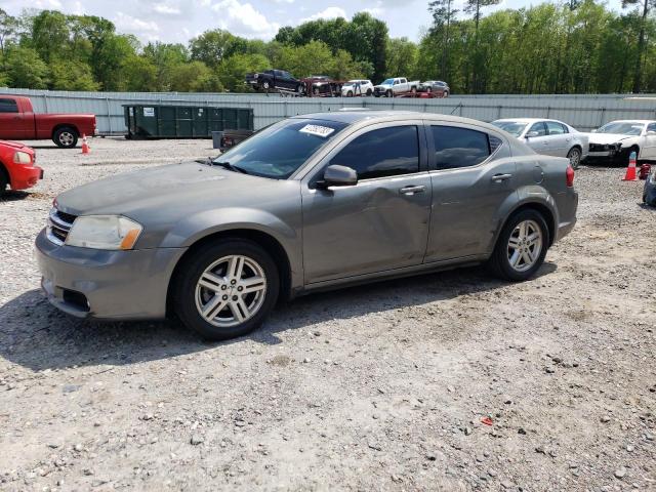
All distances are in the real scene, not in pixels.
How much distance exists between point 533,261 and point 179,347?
12.0ft

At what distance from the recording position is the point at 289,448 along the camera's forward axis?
2.73m

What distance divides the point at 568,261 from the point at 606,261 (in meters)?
0.46

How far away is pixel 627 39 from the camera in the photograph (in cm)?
6762

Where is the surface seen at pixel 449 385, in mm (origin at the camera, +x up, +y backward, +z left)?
(-881, -3416, -765)

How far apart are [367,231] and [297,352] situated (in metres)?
1.16

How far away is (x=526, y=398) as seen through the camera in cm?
329

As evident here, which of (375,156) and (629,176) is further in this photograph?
(629,176)

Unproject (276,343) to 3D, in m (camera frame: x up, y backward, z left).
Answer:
(-0.71, -3.93, 0.37)

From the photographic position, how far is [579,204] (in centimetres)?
991

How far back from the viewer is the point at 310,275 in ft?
13.7

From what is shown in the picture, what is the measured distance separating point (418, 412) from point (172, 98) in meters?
32.3

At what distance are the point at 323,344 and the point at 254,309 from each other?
1.87 ft

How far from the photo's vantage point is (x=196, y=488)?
242 cm

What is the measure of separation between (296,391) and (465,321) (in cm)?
180

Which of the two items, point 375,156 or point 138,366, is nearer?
point 138,366

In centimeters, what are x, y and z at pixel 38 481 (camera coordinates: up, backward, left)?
(-105, -243, 129)

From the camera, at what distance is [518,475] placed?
2.59 meters

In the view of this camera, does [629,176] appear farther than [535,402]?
Yes

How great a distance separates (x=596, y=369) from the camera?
3.69 metres

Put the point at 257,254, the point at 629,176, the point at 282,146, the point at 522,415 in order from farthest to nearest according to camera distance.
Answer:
1. the point at 629,176
2. the point at 282,146
3. the point at 257,254
4. the point at 522,415

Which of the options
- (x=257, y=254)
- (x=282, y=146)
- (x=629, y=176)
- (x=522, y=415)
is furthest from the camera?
(x=629, y=176)

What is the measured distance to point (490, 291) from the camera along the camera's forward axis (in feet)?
17.1
